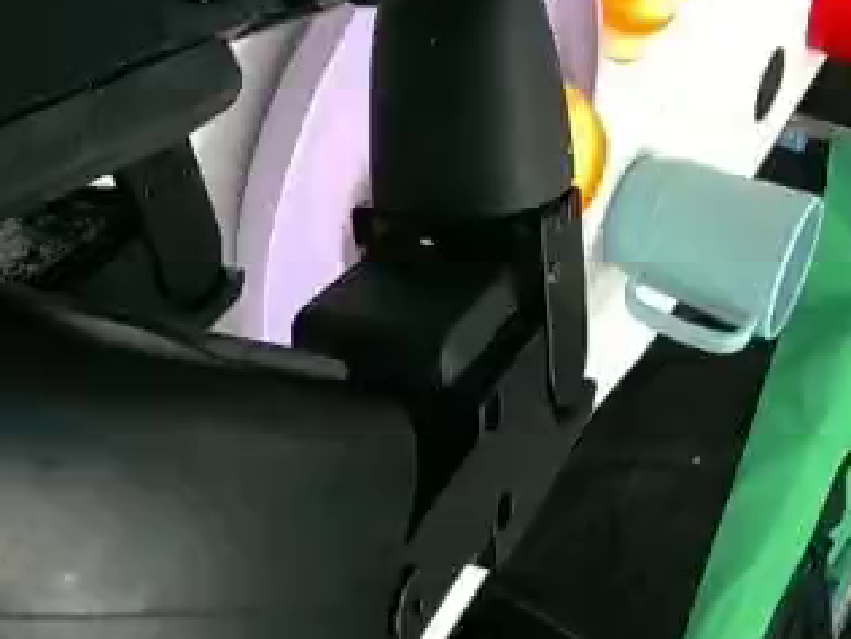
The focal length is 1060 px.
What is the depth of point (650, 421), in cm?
98.9
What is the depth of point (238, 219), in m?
0.289
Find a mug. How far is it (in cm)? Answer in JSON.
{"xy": [715, 241], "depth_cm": 53.3}
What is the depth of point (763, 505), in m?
0.925
